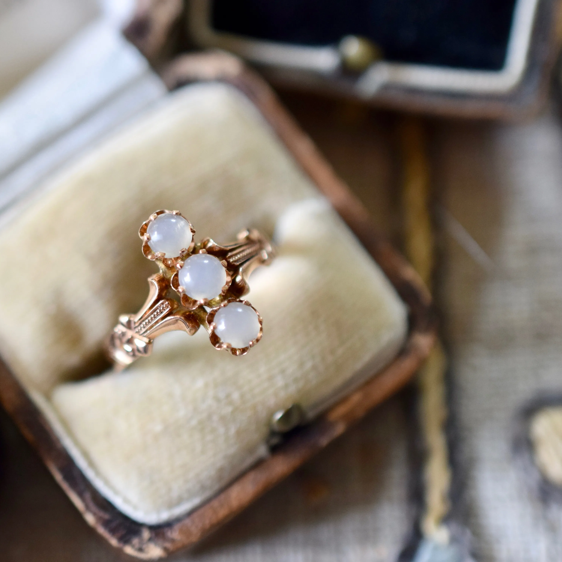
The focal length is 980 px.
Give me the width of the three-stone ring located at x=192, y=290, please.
approximately 1.8 centimeters
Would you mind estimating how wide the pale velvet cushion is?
approximately 3.9 centimeters
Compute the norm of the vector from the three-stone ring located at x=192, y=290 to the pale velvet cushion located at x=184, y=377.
approximately 1.5 centimeters
